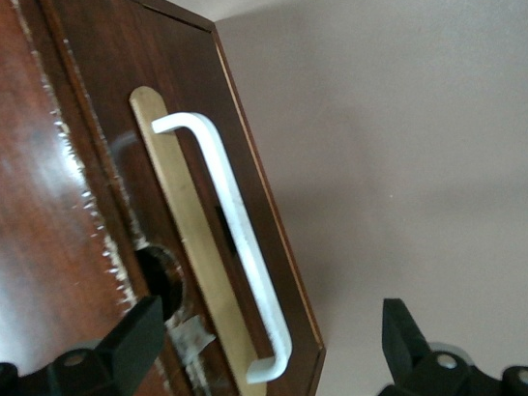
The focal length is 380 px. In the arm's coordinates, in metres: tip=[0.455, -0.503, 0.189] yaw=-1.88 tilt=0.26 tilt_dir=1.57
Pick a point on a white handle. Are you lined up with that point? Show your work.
White handle: at (266, 370)
Going straight down, the gripper lands at: (337, 207)
Offset right in the picture ≈ -0.020 m
Offset up in the picture ≈ -0.061 m
Picture right, in the arm's axes = (cos(yaw), sin(yaw)) = (cos(-1.88), sin(-1.88)) = (-0.304, -0.953)
Picture up, in the arm's axes = (-sin(yaw), cos(yaw)) = (0.953, -0.304)
Move = offset right · picture right + offset up · picture up = -0.020 · (-0.304, -0.953) + (-0.061) · (0.953, -0.304) = (-0.052, 0.038) m
Goal = tip + move = (0.455, -0.503) + (-0.052, 0.038) = (0.403, -0.465) m
Distance to move = √((-0.052)² + 0.038²) = 0.064 m
Lined up (within 0.02 m)? 0.064 ≥ 0.02, so no
